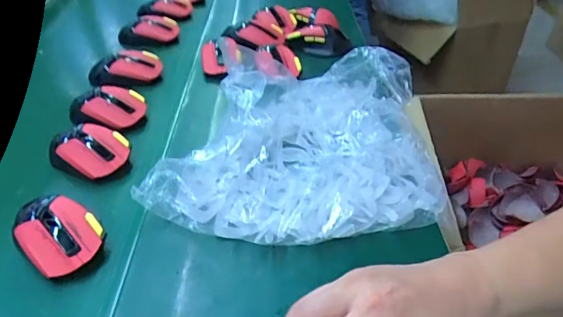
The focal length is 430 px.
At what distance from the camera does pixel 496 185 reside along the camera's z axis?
0.779 metres

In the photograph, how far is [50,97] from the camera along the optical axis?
1.280 meters

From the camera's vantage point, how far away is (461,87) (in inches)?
73.01

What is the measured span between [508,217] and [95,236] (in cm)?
64.2

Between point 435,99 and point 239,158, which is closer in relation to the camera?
point 239,158

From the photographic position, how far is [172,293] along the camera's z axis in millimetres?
379

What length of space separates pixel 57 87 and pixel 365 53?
1.010m

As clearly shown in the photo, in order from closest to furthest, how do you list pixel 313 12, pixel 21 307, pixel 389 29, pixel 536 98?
pixel 21 307
pixel 536 98
pixel 313 12
pixel 389 29

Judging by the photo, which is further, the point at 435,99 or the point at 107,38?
the point at 107,38

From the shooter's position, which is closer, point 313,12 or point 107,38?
point 313,12

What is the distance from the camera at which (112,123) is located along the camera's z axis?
1.915 ft

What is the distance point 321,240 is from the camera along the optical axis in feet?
1.344

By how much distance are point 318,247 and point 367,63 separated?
1.026ft

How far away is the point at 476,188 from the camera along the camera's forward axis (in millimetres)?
787

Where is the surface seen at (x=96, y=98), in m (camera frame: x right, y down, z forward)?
(-0.255, -0.083, 0.598)

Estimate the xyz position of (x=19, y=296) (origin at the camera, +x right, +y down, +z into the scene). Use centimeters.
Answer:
(-23.1, 12.2, 38.3)

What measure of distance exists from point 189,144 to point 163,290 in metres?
0.223

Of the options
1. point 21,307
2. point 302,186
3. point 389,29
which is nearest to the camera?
point 21,307

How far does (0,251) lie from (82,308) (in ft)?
0.395

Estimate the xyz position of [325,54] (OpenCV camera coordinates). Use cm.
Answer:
(7.9, -18.6, 77.8)

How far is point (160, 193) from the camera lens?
1.429 ft

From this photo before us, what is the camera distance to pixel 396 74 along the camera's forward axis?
1.989ft

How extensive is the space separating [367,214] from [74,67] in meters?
1.118
